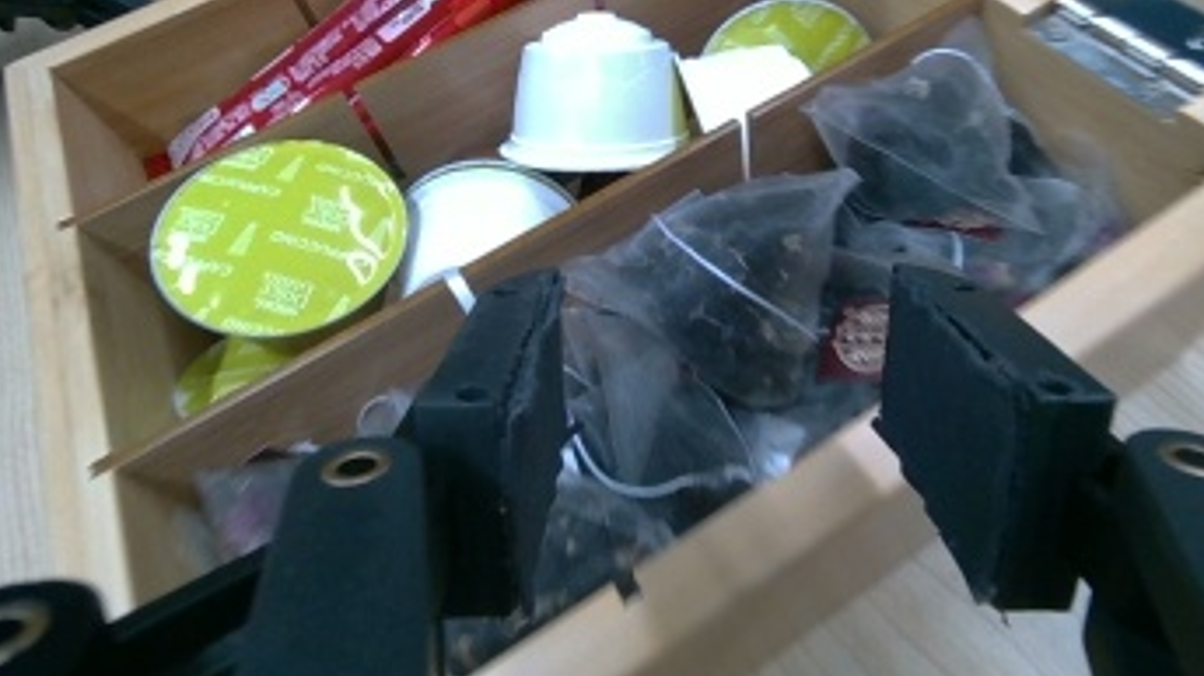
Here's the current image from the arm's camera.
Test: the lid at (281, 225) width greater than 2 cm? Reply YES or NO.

YES

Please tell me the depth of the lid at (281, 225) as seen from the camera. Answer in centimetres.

16.9 cm

